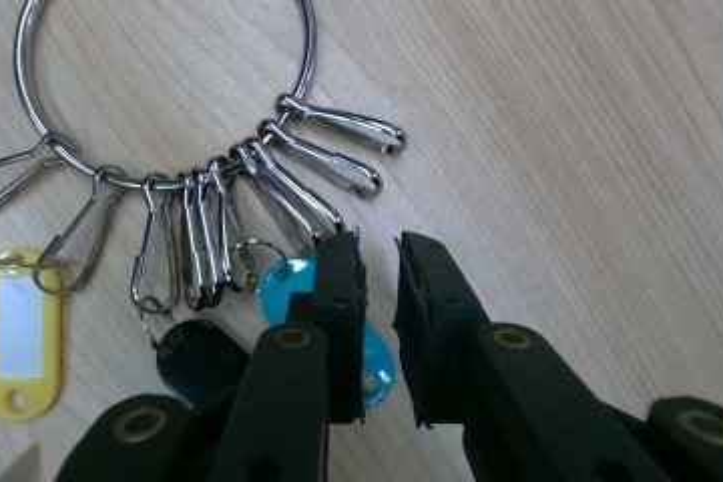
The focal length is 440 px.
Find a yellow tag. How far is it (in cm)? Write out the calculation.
Location: (21, 310)
Endpoints: (19, 250), (19, 420)
Size in pixels = 420 − 250 = 170 px
Physical size ≈ 4.7 cm
Distance = focal length × physical size / size in pixels = 440 × 4.7 / 170 = 12.2 cm
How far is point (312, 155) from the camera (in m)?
0.13
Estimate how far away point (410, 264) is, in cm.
9.3
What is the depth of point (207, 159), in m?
0.13
